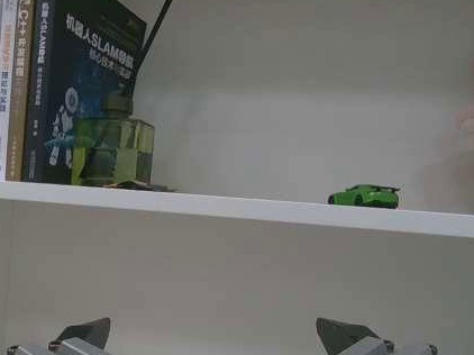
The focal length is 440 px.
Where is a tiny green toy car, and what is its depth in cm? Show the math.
Location: (364, 196)
Opposite edges: (333, 193), (399, 197)
Span in the image = sqrt((399 - 333)^2 + (197 - 193)^2) = 66 px
True span ≈ 6.4 cm
Distance = focal length * true span / span in the image = 440 * 6.4 / 66 = 42.7 cm
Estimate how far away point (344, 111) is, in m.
0.584
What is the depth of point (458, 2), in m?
0.551
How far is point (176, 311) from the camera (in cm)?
63.8
